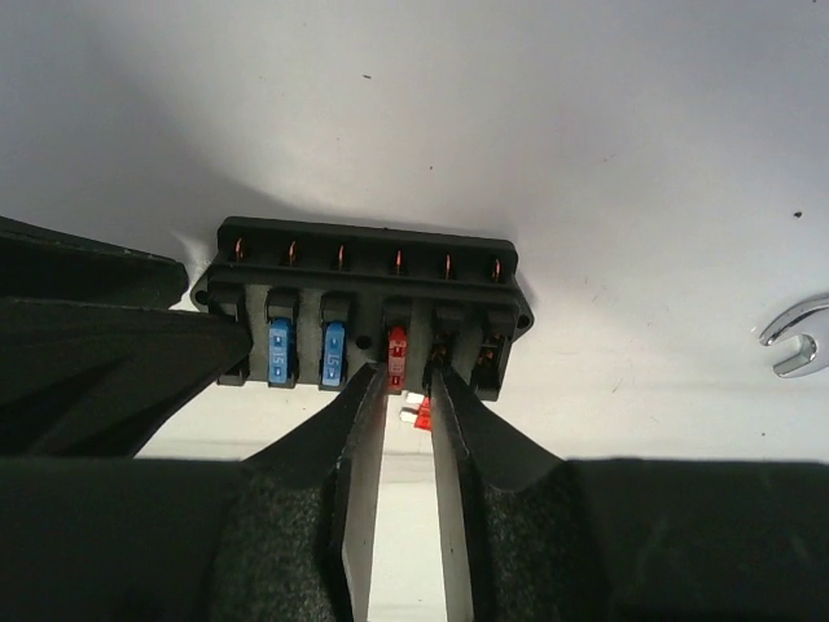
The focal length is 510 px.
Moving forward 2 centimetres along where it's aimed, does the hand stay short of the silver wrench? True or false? True.
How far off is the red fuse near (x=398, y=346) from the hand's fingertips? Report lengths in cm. 0.9 centimetres.
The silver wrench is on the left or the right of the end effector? Right.
